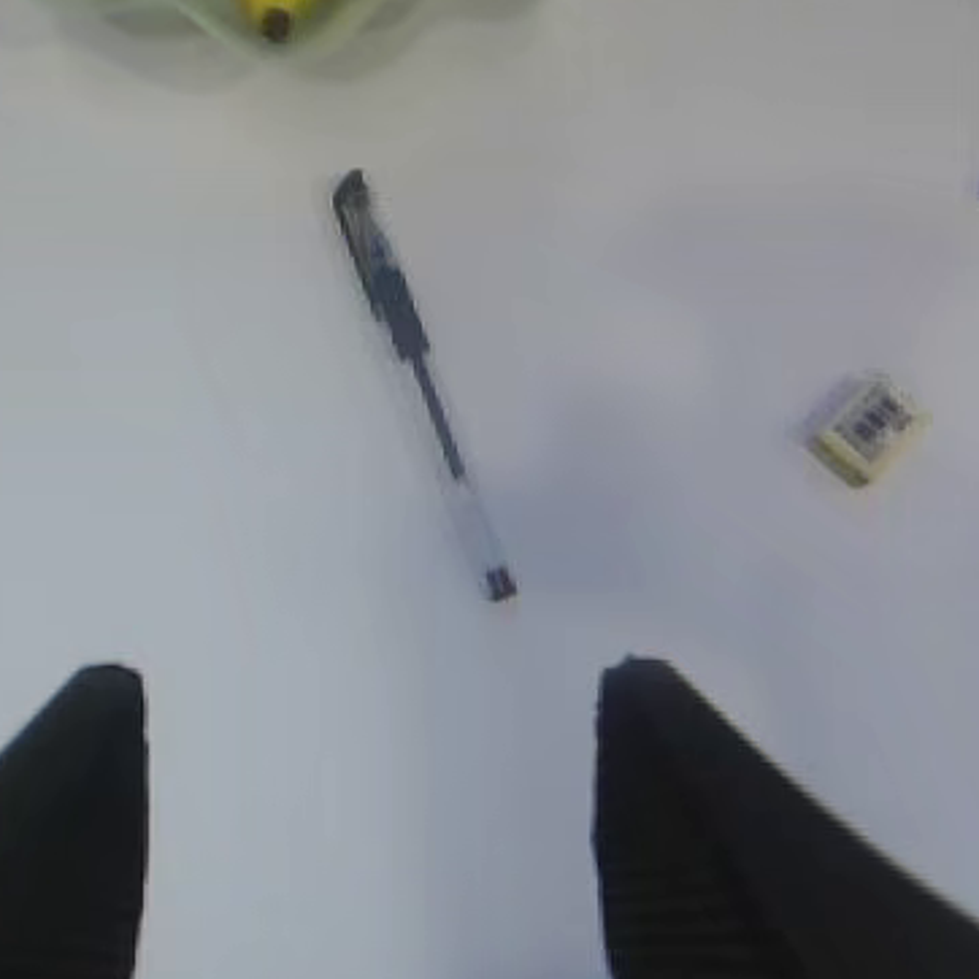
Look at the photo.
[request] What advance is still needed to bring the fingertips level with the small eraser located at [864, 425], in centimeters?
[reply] 29.3 cm in the pointing direction.
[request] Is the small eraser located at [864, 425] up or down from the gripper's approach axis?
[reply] You'd move down.
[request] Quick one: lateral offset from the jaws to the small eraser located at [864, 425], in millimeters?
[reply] Just about 158 mm right.
